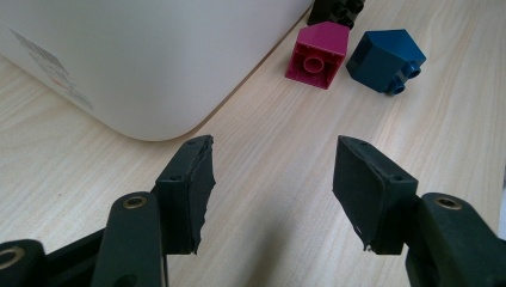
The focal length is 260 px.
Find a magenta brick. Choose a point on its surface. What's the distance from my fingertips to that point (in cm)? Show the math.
Where the fingertips would meet: at (274, 160), depth ≈ 11.4 cm
Magenta brick: at (319, 54), depth ≈ 16.5 cm
Ahead = object depth − fingertip depth = 16.5 − 11.4 = 5.1 cm
Right of the fingertips ≈ 3.3 cm
Down from the fingertips ≈ -6.4 cm
Straight-line distance = √(ahead² + right² + down²) = √(5.1² + 3.3² + (-6.4)²) = 8.8 cm
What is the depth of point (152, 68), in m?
0.09
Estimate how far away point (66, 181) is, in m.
0.13
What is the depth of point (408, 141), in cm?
17.1
